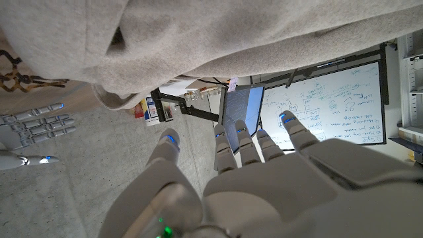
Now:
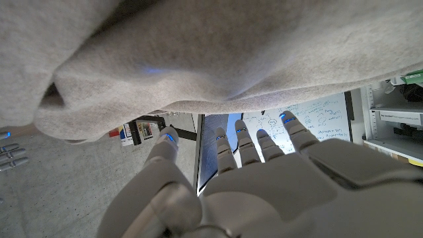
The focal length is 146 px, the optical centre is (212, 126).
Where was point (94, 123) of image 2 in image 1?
[140, 77]
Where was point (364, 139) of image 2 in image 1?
[400, 126]
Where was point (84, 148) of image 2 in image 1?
[114, 127]
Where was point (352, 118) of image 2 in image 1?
[386, 103]
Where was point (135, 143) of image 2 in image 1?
[161, 120]
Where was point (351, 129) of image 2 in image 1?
[385, 115]
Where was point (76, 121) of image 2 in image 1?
[127, 73]
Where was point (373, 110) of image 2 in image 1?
[413, 93]
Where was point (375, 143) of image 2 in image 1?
[414, 130]
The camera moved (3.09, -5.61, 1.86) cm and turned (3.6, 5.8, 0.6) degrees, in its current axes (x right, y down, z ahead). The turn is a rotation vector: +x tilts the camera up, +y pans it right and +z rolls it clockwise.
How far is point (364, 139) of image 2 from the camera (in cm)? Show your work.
In image 1: (400, 126)
Lens distortion: small
Without the rotation = (400, 126) rotated by (-3.6, -5.8, -0.6) degrees = (365, 133)
Parallax in y = 133 - 139 = -6 px, too small to triangulate
Depth ≈ 165.8 cm
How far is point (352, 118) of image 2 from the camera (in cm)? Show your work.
In image 1: (386, 103)
Lens distortion: small
Without the rotation = (386, 103) rotated by (-3.6, -5.8, -0.6) degrees = (353, 113)
Parallax in y = 113 - 118 = -5 px, too small to triangulate
Depth ≈ 158.8 cm
